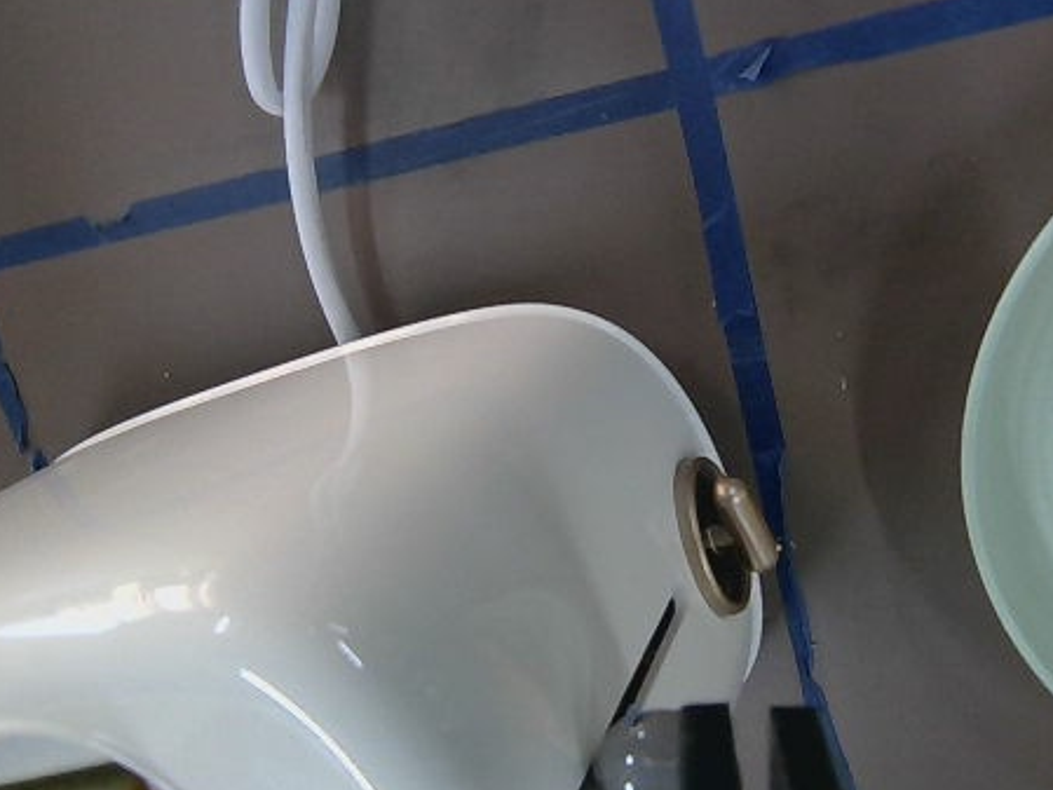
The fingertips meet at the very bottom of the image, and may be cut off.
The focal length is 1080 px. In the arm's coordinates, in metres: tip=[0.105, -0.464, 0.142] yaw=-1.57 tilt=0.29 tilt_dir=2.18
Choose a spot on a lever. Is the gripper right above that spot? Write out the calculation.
Lever: at (636, 760)
Going straight down, the gripper lands at: (839, 460)
Offset right in the image ≈ -0.019 m
Offset up in the image ≈ -0.004 m
Image right, in the arm's axes = (cos(yaw), sin(yaw)) = (cos(-1.57), sin(-1.57)) = (0.001, -1.000)
Image up, in the arm's axes = (-sin(yaw), cos(yaw)) = (1.000, 0.001)
Move = offset right · image right + offset up · image up = -0.019 · (0.001, -1.000) + (-0.004) · (1.000, 0.001) = (-0.004, 0.019) m
Goal = tip + move = (0.105, -0.464) + (-0.004, 0.019) = (0.101, -0.445) m
Length of the move = √((-0.004)² + 0.019²) = 0.019 m
Lined up (within 0.02 m)? 0.019 < 0.02, so yes
